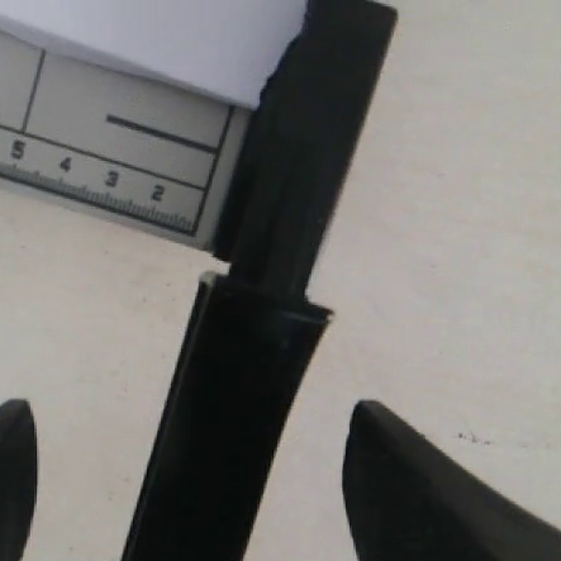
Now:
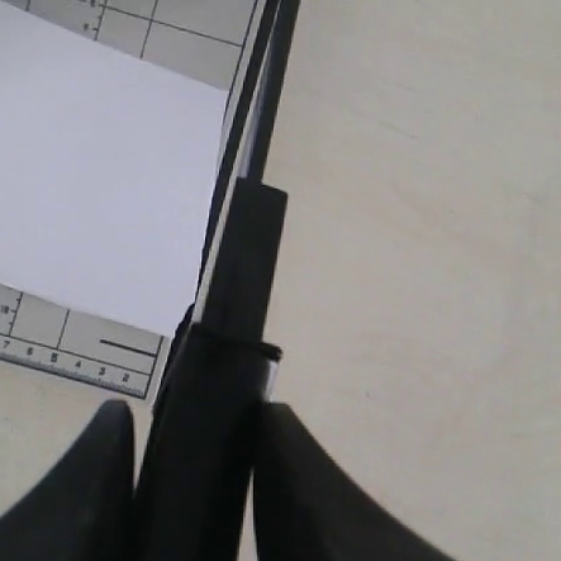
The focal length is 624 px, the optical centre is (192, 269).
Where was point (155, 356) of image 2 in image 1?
[215, 152]
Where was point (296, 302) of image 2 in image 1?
[475, 75]
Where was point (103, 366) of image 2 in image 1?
[113, 169]
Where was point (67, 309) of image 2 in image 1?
[41, 50]
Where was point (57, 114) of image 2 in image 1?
out of view
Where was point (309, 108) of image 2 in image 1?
out of view
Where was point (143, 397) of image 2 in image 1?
[192, 231]
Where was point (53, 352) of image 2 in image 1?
[16, 139]
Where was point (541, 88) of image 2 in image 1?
out of view
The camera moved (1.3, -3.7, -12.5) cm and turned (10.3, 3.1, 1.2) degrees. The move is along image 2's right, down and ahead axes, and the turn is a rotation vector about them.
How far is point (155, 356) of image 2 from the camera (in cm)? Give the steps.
Same point in image 1: (215, 152)
Lens distortion: small
With the camera's turn undone = (215, 152) rotated by (-10.3, -3.1, -1.2) degrees = (180, 265)
Shift in y = 265 − 356 = -91 px
Pixels from centre = 265 − 269 = -4 px
Depth = (focal length × move down − pixels from centre × move ahead) ÷ shift = (624 × (-3.7) − (-4) × (-12.5)) ÷ (-91) = (-2308.8 − 50) ÷ (-91) = -2358.8 ÷ (-91) = 25.9 cm
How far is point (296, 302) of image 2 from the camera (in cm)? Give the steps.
Same point in image 1: (475, 75)
Lens distortion: small
With the camera's turn undone = (475, 75) rotated by (-10.3, -3.1, -1.2) degrees = (423, 190)
Shift in x = 423 − 296 = 127 px
Pixels from centre = 423 − 192 = 231 px
Depth = (focal length × move right − pixels from centre × move ahead) ÷ shift = (624 × 1.3 − 231 × (-12.5)) ÷ 127 = (811.2 − (-2887.5)) ÷ 127 = 3698.7 ÷ 127 = 29.1 cm
